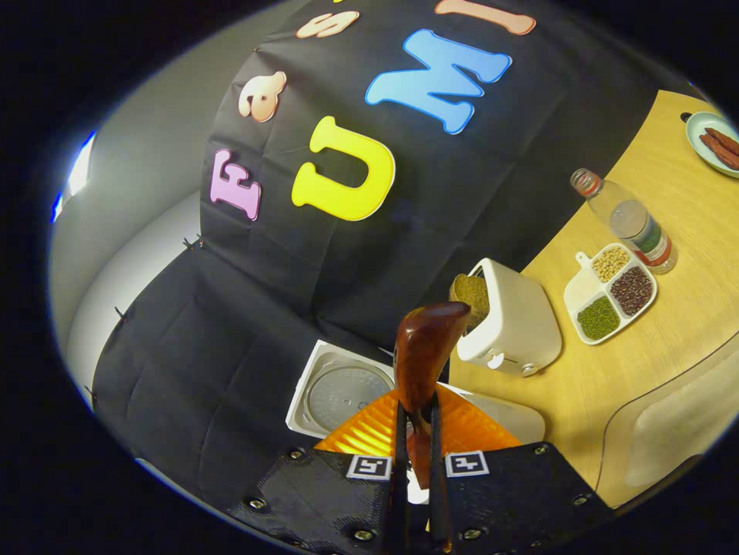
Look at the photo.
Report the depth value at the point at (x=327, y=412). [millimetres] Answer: It's 467 millimeters away.
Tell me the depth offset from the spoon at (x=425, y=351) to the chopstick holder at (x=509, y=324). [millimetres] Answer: It's 229 millimeters deeper.
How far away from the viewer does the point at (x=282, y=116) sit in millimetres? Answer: Looks like 592 millimeters.
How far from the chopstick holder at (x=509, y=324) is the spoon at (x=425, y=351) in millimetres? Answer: I'd say 297 millimeters.
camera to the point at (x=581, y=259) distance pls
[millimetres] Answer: Approximately 366 millimeters.
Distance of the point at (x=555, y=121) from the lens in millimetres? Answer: 367 millimeters.
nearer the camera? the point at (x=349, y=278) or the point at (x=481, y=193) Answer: The point at (x=481, y=193) is the nearer one.
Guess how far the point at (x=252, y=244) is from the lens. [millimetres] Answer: Roughly 1002 millimeters.
